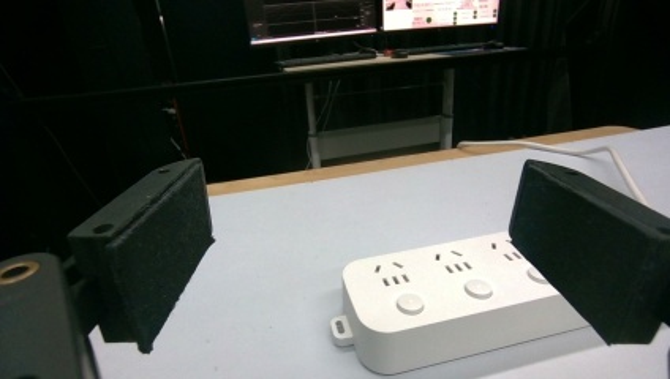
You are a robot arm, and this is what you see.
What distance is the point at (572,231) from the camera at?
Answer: Roughly 7.9 cm
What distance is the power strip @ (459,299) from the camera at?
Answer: Roughly 19.3 cm
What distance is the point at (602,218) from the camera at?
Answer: Roughly 7.1 cm
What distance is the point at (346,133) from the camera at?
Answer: Roughly 196.6 cm
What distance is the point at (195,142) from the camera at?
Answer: Roughly 205.3 cm
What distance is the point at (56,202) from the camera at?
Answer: Roughly 113.0 cm
